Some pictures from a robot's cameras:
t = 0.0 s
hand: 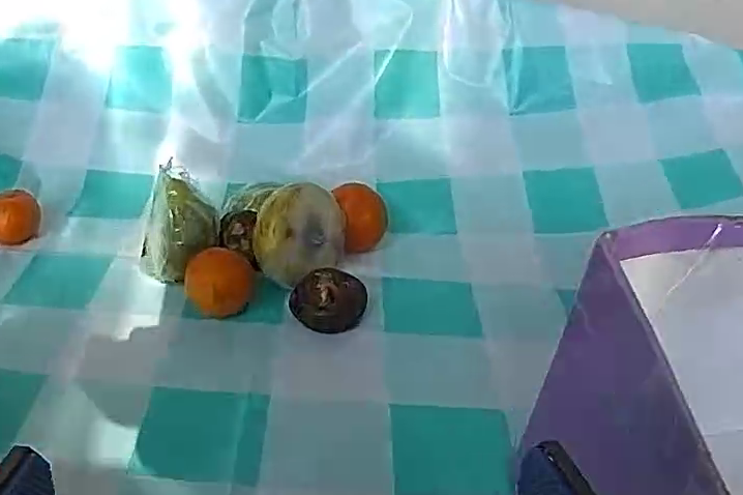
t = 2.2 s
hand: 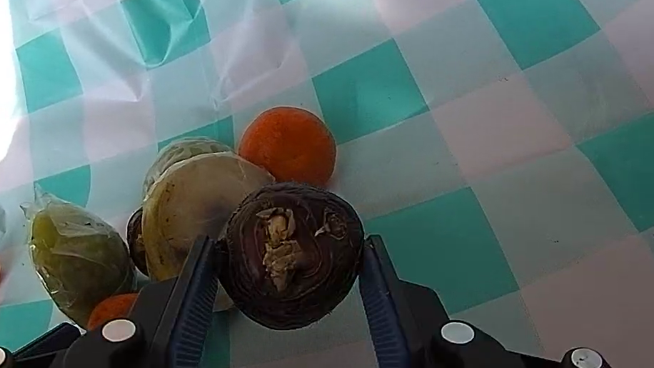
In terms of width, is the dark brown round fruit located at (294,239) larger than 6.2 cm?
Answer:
no
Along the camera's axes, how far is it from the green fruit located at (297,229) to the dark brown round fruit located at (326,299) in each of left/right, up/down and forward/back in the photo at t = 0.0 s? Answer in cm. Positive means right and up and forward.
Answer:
(1.5, -3.8, -1.6)
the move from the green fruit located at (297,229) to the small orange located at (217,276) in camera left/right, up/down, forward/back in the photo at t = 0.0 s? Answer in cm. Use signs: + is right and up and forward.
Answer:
(-4.2, -2.6, -1.7)
